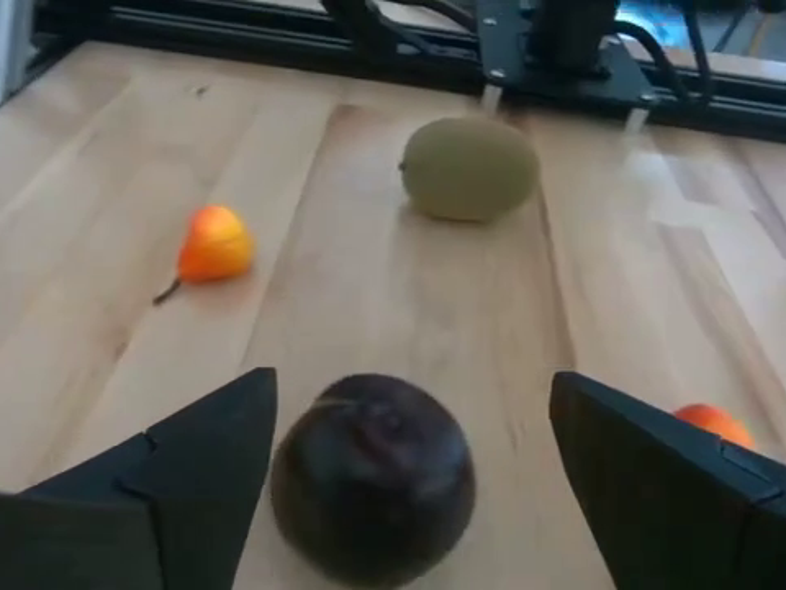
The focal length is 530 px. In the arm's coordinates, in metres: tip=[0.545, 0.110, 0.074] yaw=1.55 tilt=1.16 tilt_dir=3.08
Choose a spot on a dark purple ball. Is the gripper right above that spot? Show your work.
Dark purple ball: at (375, 459)
Where the gripper would land: (406, 461)
Gap right in the picture ≈ -0.007 m
Gap up in the picture ≈ 0.000 m
Picture right, in the arm's axes = (cos(yaw), sin(yaw)) = (cos(1.55), sin(1.55)) = (0.021, 1.000)
Picture up, in the arm's axes = (-sin(yaw), cos(yaw)) = (-1.000, 0.021)
Move = gap right * picture right + gap up * picture up = -0.007 * (0.021, 1.000) + 0.000 * (-1.000, 0.021) = (0.000, -0.007) m
Target = tip + move = (0.545, 0.110) + (0.000, -0.007) = (0.545, 0.103) m
Distance to move = sqrt(0.000^2 + (-0.007)^2) = 0.007 m
Lined up (within 0.02 m)? 0.007 < 0.02, so yes
